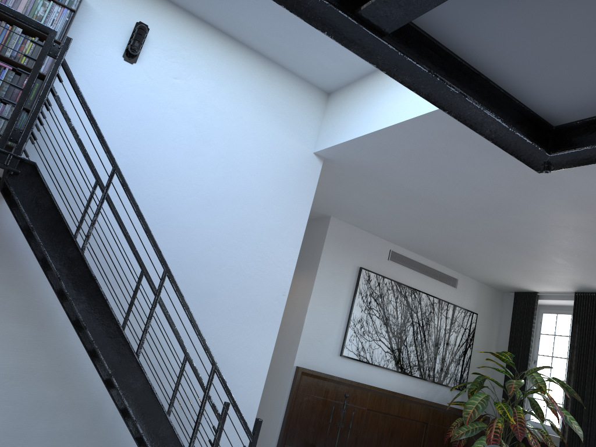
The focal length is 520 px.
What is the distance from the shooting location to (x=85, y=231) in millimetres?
4055

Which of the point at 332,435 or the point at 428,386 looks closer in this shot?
the point at 332,435

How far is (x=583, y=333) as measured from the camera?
296 inches

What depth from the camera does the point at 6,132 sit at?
302 cm

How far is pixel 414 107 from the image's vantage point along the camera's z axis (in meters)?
4.13

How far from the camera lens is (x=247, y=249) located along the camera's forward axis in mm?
4782

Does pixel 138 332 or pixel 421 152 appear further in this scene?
pixel 421 152

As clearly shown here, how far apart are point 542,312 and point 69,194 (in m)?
7.77

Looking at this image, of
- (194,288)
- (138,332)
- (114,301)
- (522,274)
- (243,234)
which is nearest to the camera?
(114,301)

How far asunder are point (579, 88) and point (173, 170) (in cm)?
380

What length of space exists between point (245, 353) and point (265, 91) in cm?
250

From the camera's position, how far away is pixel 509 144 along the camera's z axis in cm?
122

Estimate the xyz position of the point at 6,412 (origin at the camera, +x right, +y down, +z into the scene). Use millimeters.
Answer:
(-2058, 1485, 3644)

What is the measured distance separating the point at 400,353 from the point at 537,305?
2.55m

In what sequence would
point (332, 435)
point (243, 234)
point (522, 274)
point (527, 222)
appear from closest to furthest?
point (243, 234)
point (527, 222)
point (332, 435)
point (522, 274)

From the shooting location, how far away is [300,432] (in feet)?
21.8

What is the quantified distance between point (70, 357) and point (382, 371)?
482 cm

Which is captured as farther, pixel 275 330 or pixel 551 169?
pixel 275 330

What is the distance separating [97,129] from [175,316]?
5.82 feet

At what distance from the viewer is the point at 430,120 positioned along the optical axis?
4.06 metres

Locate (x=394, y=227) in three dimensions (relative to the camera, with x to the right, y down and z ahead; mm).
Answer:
(1322, 344, 7076)

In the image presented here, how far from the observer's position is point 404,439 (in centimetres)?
758

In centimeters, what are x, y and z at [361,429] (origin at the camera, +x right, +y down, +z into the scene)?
(88, 314, 714)
